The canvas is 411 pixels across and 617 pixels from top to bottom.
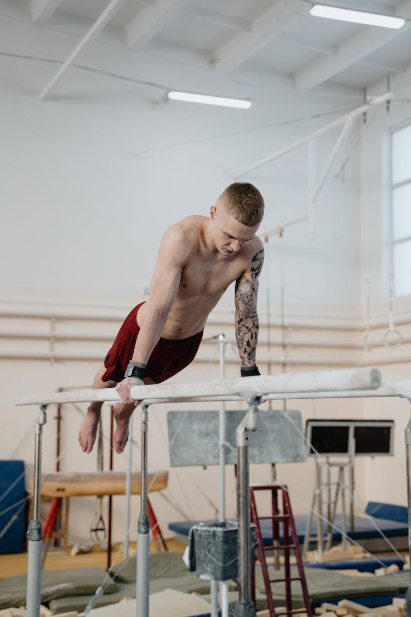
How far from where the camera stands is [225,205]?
2715 millimetres

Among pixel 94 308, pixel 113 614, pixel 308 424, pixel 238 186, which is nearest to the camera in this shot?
pixel 238 186

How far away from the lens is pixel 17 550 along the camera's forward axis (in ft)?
24.6

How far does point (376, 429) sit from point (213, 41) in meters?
5.54

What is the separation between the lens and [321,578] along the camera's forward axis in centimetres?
571

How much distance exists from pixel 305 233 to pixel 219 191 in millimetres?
1452

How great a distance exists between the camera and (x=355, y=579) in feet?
18.4

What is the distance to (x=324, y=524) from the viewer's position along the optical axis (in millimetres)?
7496

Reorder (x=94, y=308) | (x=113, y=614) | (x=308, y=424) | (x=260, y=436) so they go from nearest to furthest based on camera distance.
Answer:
(x=113, y=614), (x=260, y=436), (x=308, y=424), (x=94, y=308)

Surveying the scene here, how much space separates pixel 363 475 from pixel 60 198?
5.69m

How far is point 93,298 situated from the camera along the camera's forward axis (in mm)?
8562

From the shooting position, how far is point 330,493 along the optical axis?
26.4 feet

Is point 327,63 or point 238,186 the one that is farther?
point 327,63

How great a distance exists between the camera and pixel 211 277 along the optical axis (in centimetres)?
310

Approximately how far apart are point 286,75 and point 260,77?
18.7 inches

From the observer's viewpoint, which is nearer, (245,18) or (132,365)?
(132,365)

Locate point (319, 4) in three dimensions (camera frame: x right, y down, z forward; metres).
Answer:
(1.15, -3.08, 6.89)

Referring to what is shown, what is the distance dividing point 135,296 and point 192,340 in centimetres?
547

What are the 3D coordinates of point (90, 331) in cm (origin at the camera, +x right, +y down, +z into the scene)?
(-144, 29, 849)

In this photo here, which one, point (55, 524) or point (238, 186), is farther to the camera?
point (55, 524)

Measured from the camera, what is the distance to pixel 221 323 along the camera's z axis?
9102 mm

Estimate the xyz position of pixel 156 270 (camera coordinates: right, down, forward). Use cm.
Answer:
(-21, -16, 290)

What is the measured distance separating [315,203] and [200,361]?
307 cm
